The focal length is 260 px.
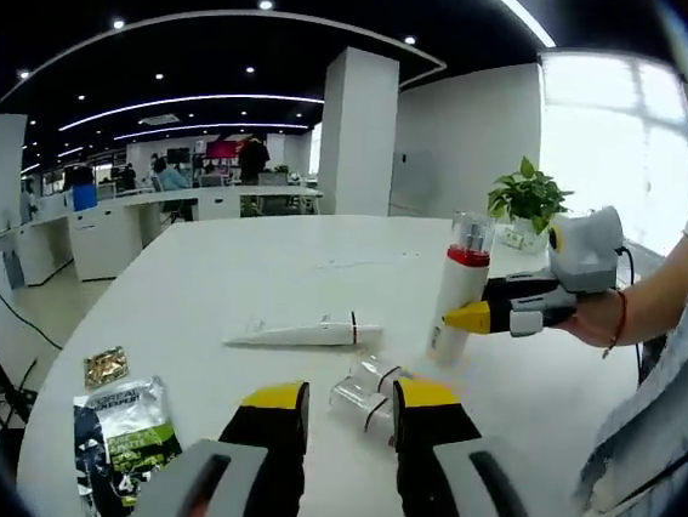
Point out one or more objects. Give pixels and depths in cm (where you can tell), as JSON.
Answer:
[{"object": "white table", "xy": [250, 267], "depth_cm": 48.6}, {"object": "pump bottle", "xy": [460, 288], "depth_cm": 22.7}, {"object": "potted plant", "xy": [530, 194], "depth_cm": 77.7}, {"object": "small gold packet", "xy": [104, 367]}, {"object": "dark green pouch", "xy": [129, 441]}]

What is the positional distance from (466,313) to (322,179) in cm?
308.1

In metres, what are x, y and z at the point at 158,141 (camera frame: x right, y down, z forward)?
(-4.251, -2.713, 4.281)

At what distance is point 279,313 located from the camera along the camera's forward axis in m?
0.34

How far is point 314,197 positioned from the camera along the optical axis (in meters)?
2.80

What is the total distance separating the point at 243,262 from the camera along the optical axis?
503 mm

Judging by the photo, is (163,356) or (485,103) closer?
(163,356)

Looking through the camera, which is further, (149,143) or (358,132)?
(149,143)

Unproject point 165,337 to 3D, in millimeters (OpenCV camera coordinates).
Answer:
(-219, 96, 248)

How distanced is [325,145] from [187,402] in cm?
316.5

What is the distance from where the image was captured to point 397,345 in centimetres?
28.8

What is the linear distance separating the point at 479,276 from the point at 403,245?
19.85 inches

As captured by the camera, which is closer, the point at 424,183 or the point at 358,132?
the point at 358,132

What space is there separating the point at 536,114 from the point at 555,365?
253.6cm

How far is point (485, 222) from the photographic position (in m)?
0.22

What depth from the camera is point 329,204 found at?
9.674 ft

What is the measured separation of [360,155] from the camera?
2731 mm

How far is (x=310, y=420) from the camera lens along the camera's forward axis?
0.18m
